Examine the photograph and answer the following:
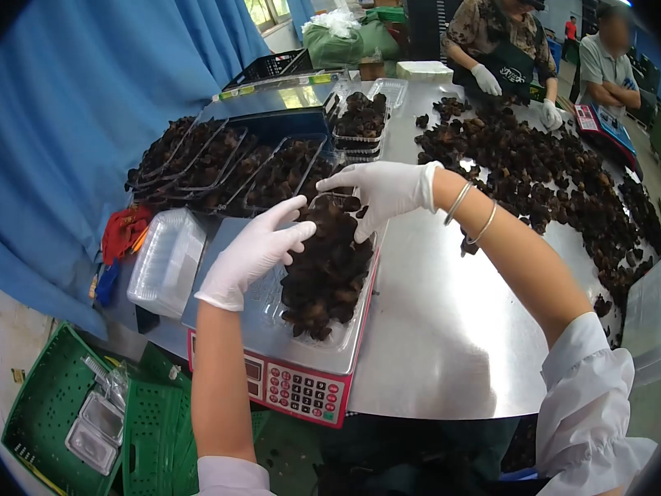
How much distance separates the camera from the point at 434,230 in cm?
48.1

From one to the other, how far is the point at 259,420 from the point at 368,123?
4.253 ft

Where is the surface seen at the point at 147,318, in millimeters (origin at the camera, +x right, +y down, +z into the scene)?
(-467, 179, 505)

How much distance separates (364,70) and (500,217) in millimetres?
2234

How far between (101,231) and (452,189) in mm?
1085

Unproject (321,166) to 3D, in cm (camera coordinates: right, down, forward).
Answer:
(-2.0, -18.9, 56.5)

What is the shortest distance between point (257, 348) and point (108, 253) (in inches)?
29.45

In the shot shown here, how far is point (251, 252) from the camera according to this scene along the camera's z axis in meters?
0.232

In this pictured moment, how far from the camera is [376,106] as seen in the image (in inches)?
24.38

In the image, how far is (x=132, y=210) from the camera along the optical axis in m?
0.695

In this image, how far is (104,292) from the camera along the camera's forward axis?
584 millimetres

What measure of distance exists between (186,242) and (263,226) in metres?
0.343

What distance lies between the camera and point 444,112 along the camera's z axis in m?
0.679

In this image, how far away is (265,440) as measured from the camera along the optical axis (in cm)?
100.5

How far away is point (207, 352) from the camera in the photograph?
0.213m

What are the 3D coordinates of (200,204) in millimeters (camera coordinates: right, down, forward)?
(-364, -122, 636)

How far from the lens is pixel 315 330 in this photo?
1.015 ft

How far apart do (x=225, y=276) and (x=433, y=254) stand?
15.13 inches
